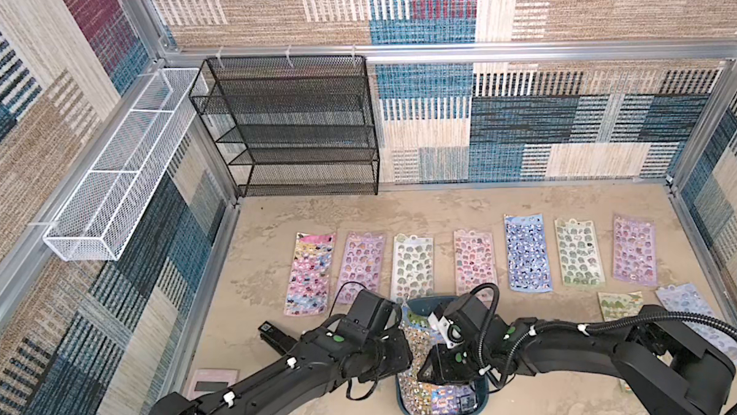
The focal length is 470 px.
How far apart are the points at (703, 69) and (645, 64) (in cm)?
13.0
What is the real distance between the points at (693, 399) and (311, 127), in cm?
95.3
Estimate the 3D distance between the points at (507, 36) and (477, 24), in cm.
6.9
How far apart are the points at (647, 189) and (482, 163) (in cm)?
43.9
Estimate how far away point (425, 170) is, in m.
1.239
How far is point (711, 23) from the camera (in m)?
0.941
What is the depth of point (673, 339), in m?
0.516
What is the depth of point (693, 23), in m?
0.941
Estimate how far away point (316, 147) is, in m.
1.160
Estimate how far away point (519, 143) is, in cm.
118.2
